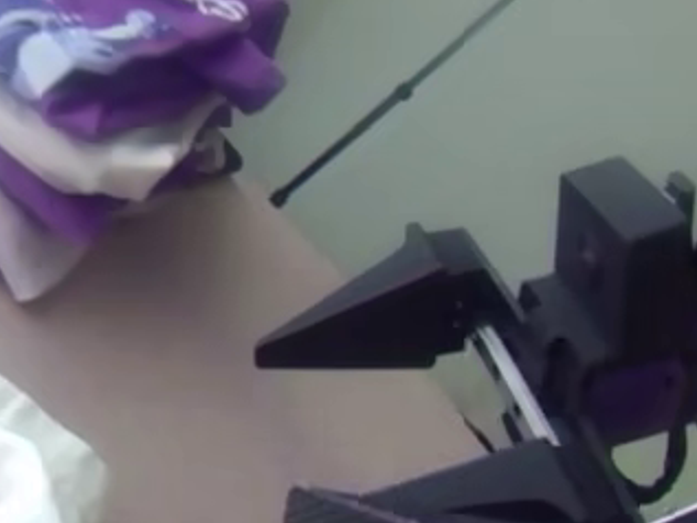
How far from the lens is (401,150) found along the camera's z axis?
164.8 cm

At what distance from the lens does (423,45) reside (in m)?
1.577

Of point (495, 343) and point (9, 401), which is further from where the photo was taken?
point (9, 401)

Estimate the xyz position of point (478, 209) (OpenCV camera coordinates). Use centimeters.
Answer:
(29.2, -11.3, 166.3)

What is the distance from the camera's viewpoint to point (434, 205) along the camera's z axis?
5.542 ft

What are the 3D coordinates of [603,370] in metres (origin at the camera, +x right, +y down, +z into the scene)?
(0.086, 0.033, 0.239)

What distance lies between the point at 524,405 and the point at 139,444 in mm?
264

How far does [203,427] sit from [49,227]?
168 mm

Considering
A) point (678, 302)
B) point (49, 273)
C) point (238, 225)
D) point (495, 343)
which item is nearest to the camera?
point (678, 302)

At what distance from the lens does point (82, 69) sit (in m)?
0.365

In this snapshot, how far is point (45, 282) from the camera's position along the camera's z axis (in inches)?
16.44

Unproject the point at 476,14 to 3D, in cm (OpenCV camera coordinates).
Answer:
(29.7, -50.6, 153.6)

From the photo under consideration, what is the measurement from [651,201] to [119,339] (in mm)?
349

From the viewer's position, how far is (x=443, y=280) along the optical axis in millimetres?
286

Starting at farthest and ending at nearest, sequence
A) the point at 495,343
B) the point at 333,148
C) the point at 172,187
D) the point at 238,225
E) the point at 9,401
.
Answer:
1. the point at 333,148
2. the point at 238,225
3. the point at 172,187
4. the point at 9,401
5. the point at 495,343

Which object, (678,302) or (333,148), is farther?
(333,148)

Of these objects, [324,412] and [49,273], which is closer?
[49,273]

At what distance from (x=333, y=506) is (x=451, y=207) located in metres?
1.602

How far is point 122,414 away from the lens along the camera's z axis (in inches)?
17.02

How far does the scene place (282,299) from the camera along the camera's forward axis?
64.5cm

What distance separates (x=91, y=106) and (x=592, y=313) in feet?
0.873

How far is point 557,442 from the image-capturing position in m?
0.236

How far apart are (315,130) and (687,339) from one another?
145.0 centimetres
